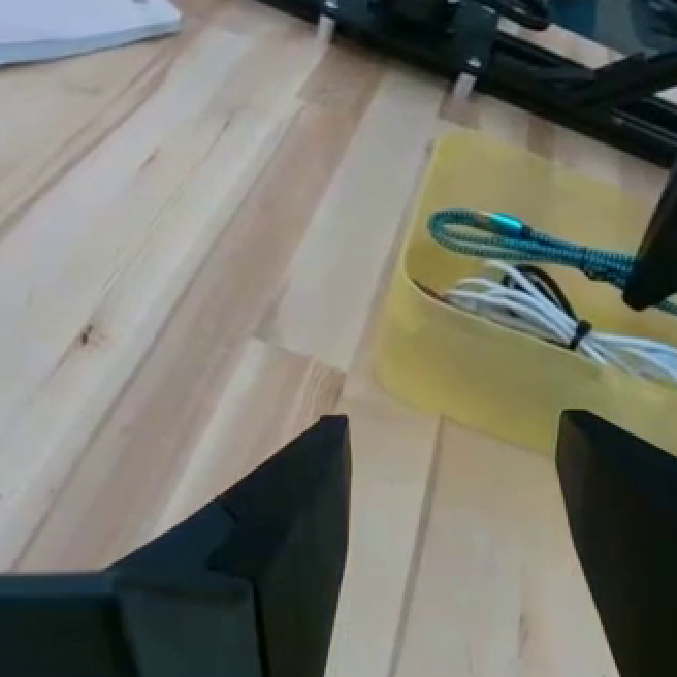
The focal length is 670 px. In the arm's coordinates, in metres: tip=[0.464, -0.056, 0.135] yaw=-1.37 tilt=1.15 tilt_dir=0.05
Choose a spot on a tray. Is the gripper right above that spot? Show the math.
Tray: pixel (492, 395)
Spot straight below the gripper: below the image
Error right in the image ≈ 0.066 m
Error up in the image ≈ 0.108 m
Image right, in the arm's axes = (cos(yaw), sin(yaw)) = (cos(-1.37), sin(-1.37)) = (0.199, -0.980)
Image up, in the arm's axes = (-sin(yaw), cos(yaw)) = (0.980, 0.199)
Move = error right × image right + error up × image up = 0.066 × (0.199, -0.980) + 0.108 × (0.980, 0.199) = (0.119, -0.043) m
Target = tip + move = (0.464, -0.056) + (0.119, -0.043) = (0.583, -0.099) m
Distance to move = √(0.119² + (-0.043)²) = 0.127 m
Lined up (within 0.02 m)? 0.127 ≥ 0.02, so no
